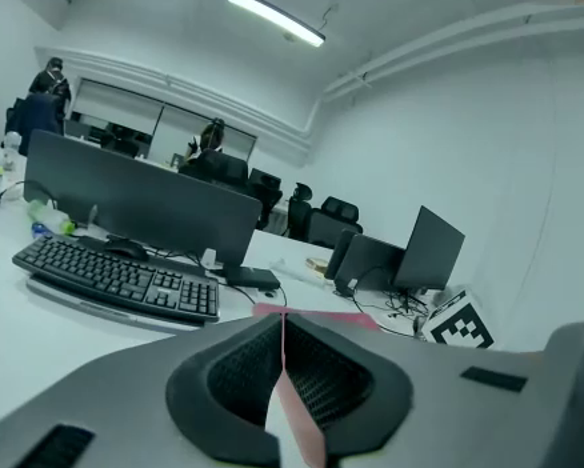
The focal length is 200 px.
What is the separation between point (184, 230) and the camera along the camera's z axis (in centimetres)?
56.6

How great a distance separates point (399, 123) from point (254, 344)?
257.4cm

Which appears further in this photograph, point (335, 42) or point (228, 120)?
point (228, 120)

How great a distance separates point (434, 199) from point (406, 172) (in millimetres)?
438

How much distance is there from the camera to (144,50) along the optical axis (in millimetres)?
1907

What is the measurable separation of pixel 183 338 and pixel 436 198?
1.92 meters

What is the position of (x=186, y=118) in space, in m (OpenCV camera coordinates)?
(-1.857, -2.019, 2.922)

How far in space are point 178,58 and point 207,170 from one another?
9.011 ft

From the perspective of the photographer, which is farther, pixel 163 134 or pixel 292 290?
pixel 163 134

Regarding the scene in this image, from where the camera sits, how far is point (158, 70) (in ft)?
6.50

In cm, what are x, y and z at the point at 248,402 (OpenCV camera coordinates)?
(-1.9, 7.8, 7.9)

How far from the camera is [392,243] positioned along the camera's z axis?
1.79 metres

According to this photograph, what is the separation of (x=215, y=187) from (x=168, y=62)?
335.9 centimetres

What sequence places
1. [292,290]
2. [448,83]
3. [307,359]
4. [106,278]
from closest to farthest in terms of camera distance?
1. [307,359]
2. [106,278]
3. [292,290]
4. [448,83]

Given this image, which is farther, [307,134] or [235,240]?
[307,134]

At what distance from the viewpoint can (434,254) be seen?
0.91 metres

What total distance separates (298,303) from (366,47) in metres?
3.22

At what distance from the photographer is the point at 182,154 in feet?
10.17

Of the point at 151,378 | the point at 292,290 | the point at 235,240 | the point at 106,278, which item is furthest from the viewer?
the point at 292,290

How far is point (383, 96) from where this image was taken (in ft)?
7.30

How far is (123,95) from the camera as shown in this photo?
2.36 meters

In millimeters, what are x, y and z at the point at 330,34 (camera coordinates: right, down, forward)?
(554, -2669, 1952)

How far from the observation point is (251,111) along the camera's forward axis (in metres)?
2.75
